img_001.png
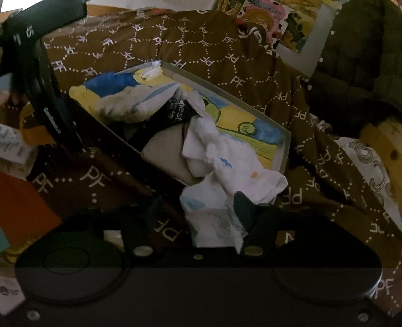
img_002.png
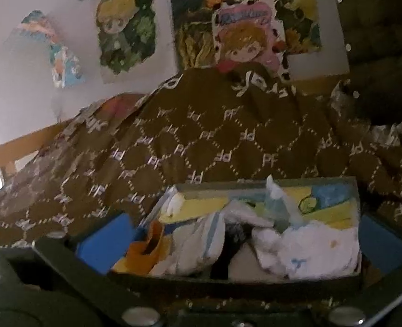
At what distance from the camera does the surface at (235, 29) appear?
1.203 m
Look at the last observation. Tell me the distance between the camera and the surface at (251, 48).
1.210 m
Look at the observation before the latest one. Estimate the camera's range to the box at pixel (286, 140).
0.327 m
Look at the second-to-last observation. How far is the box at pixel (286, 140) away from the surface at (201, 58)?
0.270 m
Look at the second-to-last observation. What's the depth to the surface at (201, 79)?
0.375 m
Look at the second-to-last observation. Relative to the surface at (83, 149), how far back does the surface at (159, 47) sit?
0.200 m
